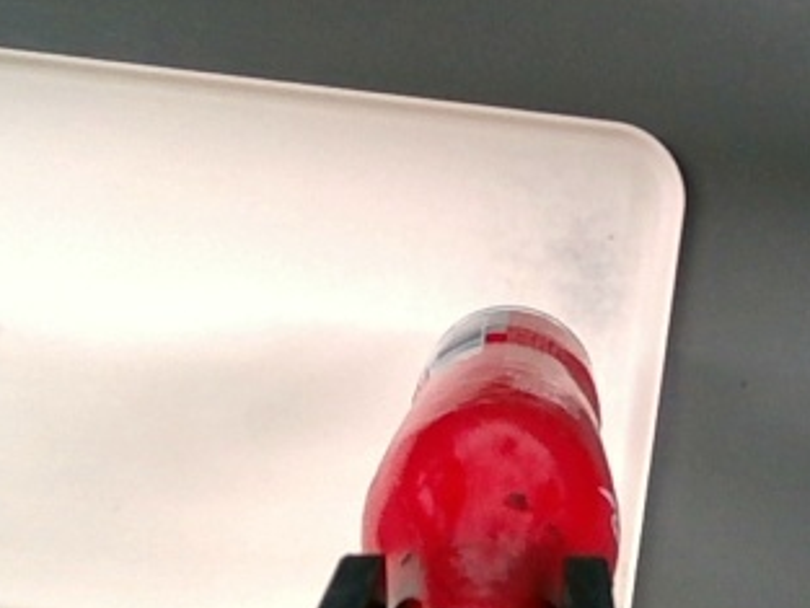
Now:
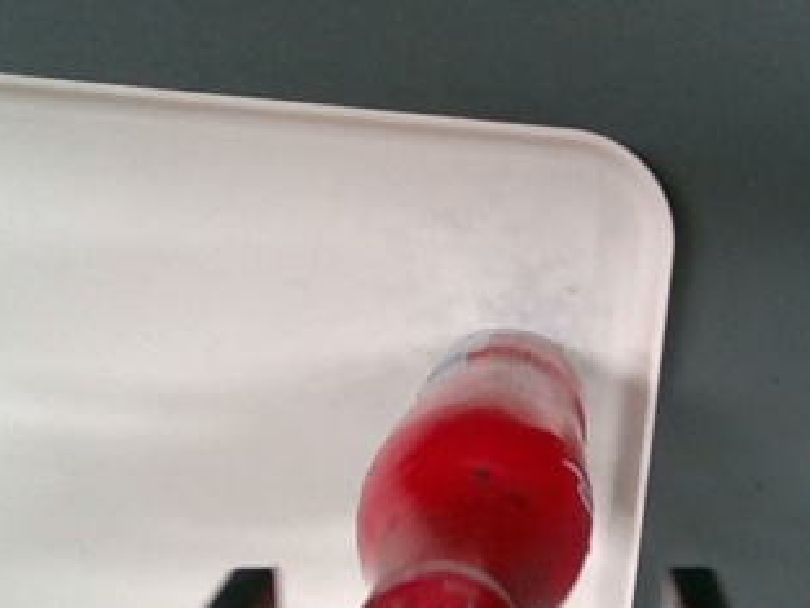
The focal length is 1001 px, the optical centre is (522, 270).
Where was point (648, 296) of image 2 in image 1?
[665, 242]
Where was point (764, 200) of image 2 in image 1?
[749, 177]
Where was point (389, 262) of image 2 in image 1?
[481, 214]
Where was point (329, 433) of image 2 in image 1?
[433, 336]
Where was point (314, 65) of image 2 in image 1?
[433, 74]
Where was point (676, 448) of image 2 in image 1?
[683, 355]
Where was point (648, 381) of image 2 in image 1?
[663, 304]
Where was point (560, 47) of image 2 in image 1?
[606, 65]
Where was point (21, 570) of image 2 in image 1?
[204, 432]
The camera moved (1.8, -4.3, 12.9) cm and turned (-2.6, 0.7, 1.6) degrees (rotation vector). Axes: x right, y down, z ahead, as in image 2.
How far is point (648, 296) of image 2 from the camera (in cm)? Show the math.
Match in image 1: (665, 242)
Lens distortion: small
Without the rotation = (665, 242) rotated by (2.6, -0.7, -1.6) degrees = (651, 193)
Shift in y = 193 − 296 = -103 px
Pixels from centre = 193 − 270 = -77 px
Depth = (focal length × move down − pixels from centre × move ahead) / shift = (1001 × (-4.3) − (-77) × 12.9) / (-103) = (-4304.3 − (-993.3)) / (-103) = -3311 / (-103) = 32.1 cm
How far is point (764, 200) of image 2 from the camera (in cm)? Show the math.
Match in image 1: (749, 177)
Lens distortion: small
Without the rotation = (749, 177) rotated by (2.6, -0.7, -1.6) degrees = (734, 125)
Shift in y = 125 − 200 = -75 px
Pixels from centre = 125 − 270 = -145 px
Depth = (focal length × move down − pixels from centre × move ahead) / shift = (1001 × (-4.3) − (-145) × 12.9) / (-75) = (-4304.3 − (-1870.5)) / (-75) = -2433.8 / (-75) = 32.5 cm
